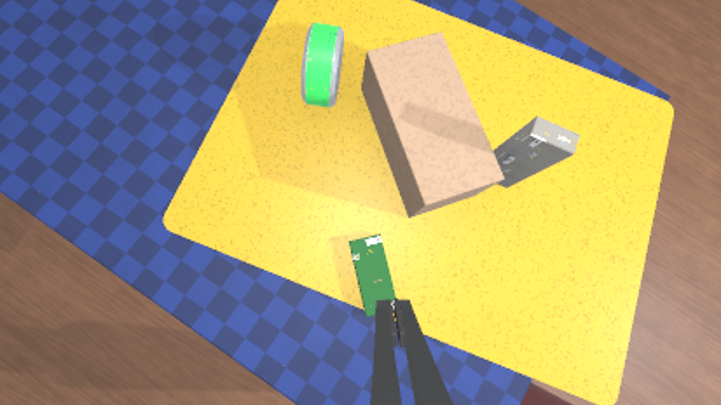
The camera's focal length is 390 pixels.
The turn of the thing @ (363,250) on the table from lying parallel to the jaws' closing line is 78 degrees.
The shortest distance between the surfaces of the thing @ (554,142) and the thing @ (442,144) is 0.010 metres.
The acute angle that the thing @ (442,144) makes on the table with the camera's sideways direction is 71 degrees.
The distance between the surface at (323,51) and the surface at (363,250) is 0.206 metres.
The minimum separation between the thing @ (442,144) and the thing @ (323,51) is 0.026 metres.
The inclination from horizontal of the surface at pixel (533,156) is 90 degrees.
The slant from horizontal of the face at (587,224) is 0 degrees.
